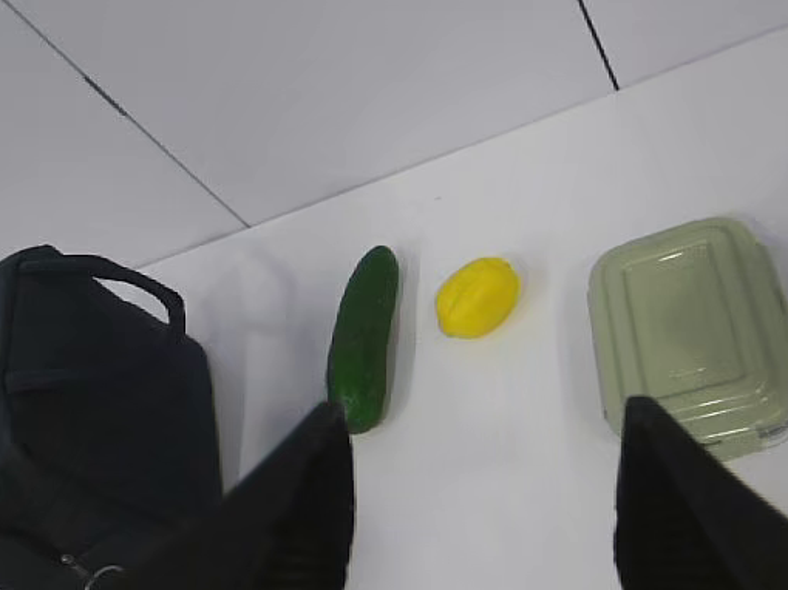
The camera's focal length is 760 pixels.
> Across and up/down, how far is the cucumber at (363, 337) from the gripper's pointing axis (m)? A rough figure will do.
The gripper should go 0.08 meters to the left and 0.18 meters down.
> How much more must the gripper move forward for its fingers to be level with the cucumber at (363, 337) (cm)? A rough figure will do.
Around 39 centimeters to go.
